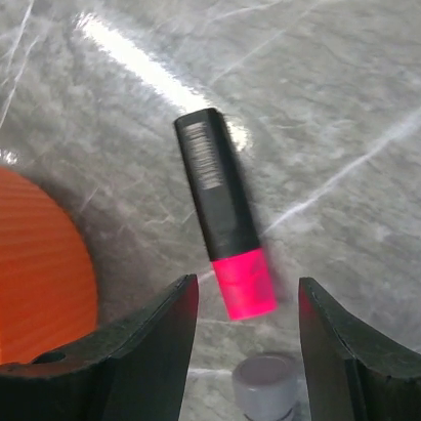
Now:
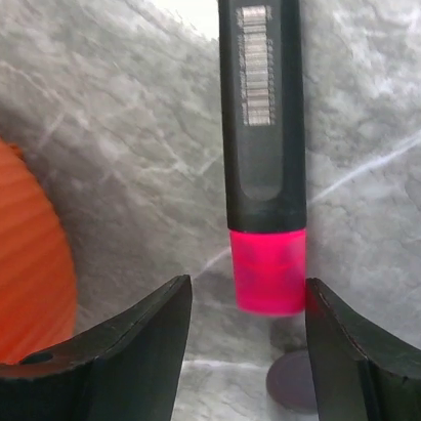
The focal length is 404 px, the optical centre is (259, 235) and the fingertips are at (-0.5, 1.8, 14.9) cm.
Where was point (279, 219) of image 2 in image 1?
[239, 245]
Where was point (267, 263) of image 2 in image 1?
[238, 278]
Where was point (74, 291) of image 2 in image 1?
[96, 314]
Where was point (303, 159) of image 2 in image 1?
[248, 207]
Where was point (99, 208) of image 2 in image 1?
[117, 250]
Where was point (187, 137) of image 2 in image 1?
[174, 199]
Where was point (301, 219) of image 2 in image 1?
[254, 243]
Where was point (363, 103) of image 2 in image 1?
[284, 169]
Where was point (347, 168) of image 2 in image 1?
[280, 212]
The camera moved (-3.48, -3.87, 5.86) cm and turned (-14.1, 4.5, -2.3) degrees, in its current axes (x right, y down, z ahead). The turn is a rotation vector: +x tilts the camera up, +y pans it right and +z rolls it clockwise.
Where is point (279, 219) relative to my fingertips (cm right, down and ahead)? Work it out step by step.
In image 1: (239, 245)
Lens distortion: small
With the camera's turn undone = (239, 245) rotated by (14.1, -4.5, 2.3) degrees = (208, 142)
Shift in y = 142 - 219 = -77 px
Pixels from centre = 142 - 235 = -93 px
Depth = (focal length * move down - pixels from centre * move ahead) / shift = (404 * (-3.87) - (-93) * 5.86) / (-77) = (-1563.48 - (-544.98)) / (-77) = -1018.5 / (-77) = 13.2 cm
Right of the camera = (x - centre x) * depth / focal length = (279 - 259) * 13.2 / 404 = 0.7 cm
Down from the camera = (y - centre y) * depth / focal length = (219 - 235) * 13.2 / 404 = -0.5 cm
From the fingertips = (right, down, depth) - fingertips = (0.7, -0.5, 13.2) - (-0.5, 1.8, 14.9) = (1.2, -2.3, -1.7) cm
Would closing now pinch that exact spot? no
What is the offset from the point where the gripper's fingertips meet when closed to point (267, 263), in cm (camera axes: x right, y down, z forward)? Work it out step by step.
In image 1: (238, 278)
Lens distortion: small
With the camera's turn undone = (238, 278) rotated by (14.1, -4.5, 2.3) degrees = (206, 176)
Shift in y = 176 - 263 = -87 px
Pixels from centre = 176 - 235 = -59 px
Depth = (focal length * move down - pixels from centre * move ahead) / shift = (404 * (-3.87) - (-59) * 5.86) / (-87) = (-1563.48 - (-345.74)) / (-87) = -1217.74 / (-87) = 14.0 cm
Right of the camera = (x - centre x) * depth / focal length = (267 - 259) * 14.0 / 404 = 0.3 cm
Down from the camera = (y - centre y) * depth / focal length = (263 - 235) * 14.0 / 404 = 1.0 cm
From the fingertips = (right, down, depth) - fingertips = (0.3, 1.0, 14.0) - (-0.5, 1.8, 14.9) = (0.8, -0.8, -0.9) cm
Would closing now pinch that exact spot? maybe
